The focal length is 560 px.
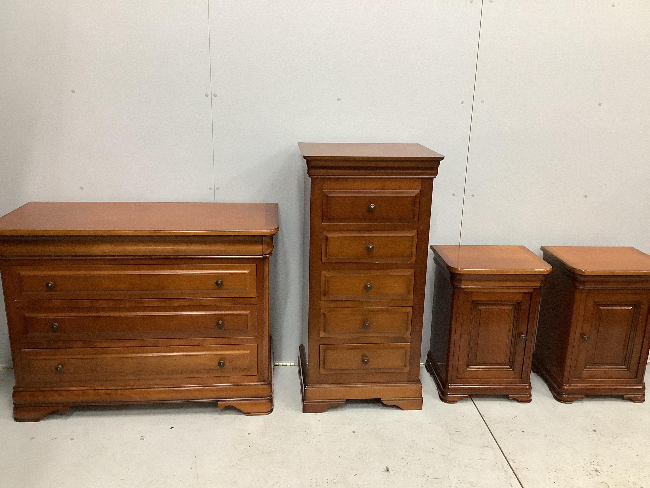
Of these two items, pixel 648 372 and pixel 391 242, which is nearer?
pixel 391 242

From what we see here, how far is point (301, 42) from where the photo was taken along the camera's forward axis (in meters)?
2.47

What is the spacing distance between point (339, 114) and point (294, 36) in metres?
0.39

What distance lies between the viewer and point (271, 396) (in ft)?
7.97

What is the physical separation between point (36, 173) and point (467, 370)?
7.08 ft

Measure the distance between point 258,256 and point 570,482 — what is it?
143 centimetres

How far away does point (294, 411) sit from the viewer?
245cm

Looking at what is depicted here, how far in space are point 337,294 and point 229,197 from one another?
2.40 feet

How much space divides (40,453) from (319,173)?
1.51 metres

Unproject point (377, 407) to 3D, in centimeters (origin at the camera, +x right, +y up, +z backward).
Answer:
(24, -73, -250)

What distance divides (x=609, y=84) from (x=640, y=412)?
4.96ft

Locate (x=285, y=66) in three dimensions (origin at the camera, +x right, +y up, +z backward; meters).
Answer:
(-0.18, 0.79, -2.50)

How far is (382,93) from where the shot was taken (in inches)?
101

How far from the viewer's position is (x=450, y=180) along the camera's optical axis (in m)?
2.69

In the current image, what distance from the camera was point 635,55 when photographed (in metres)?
2.60

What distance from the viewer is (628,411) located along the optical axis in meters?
2.52

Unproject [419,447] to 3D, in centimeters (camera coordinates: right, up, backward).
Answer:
(38, -81, -222)

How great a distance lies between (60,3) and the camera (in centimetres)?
237

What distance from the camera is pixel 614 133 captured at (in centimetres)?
270
